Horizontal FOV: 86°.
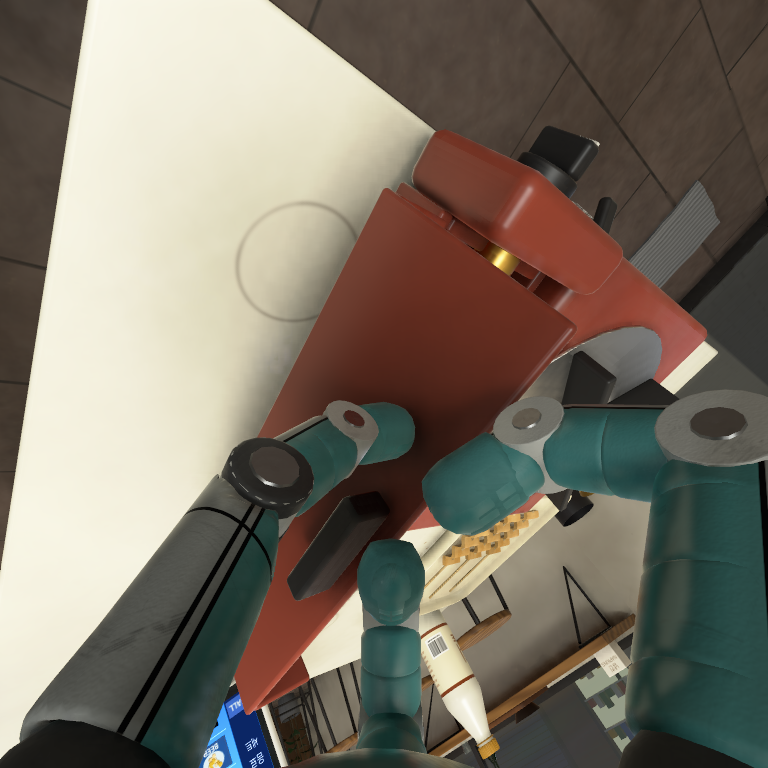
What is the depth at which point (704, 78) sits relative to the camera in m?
1.229

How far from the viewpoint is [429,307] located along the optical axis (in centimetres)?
13.3

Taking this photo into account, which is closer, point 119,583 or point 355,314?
point 355,314

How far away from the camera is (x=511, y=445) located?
0.088 m

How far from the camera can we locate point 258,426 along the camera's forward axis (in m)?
0.289

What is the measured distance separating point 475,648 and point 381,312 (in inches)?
123.82

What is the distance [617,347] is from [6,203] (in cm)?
97.4

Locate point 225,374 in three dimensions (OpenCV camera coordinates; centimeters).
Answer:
(-9.6, -0.6, 24.7)

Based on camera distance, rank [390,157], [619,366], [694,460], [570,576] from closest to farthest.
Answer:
[694,460] → [390,157] → [619,366] → [570,576]

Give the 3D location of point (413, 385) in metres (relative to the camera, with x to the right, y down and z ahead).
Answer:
(0.010, 0.001, 0.136)

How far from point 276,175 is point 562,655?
282.7 cm

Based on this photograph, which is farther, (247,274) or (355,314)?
(247,274)

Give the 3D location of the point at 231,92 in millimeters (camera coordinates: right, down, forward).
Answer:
(-60, -116, 161)

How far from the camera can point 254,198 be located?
0.190 m

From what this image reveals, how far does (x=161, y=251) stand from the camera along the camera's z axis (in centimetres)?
18.7

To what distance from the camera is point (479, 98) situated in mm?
964

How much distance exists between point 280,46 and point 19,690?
55.1cm

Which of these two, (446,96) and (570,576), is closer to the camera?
(446,96)

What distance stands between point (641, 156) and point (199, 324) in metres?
1.613

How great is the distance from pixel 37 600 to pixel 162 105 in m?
0.354

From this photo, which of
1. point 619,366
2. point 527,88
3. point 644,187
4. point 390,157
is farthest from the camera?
point 644,187

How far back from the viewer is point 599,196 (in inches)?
53.45

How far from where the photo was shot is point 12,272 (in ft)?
2.561
